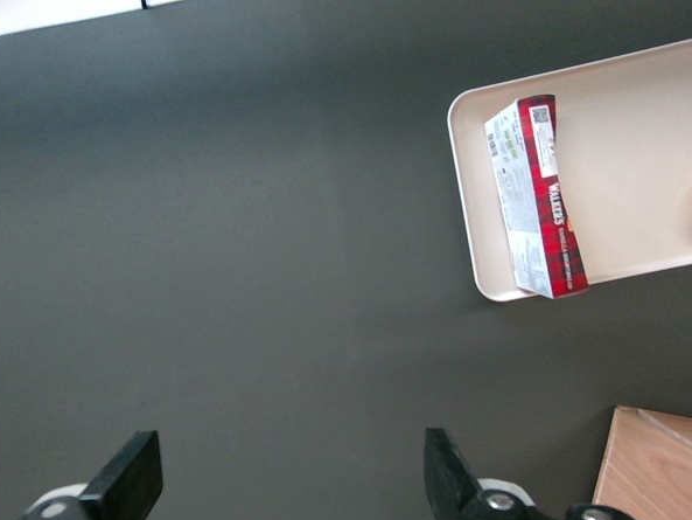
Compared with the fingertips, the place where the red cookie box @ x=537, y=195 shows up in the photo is higher.
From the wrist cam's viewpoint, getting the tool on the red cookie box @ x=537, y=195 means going up.
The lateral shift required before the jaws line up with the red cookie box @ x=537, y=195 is 0.239 metres right.
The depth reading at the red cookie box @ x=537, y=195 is 0.470 metres.
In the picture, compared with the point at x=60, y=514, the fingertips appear higher.
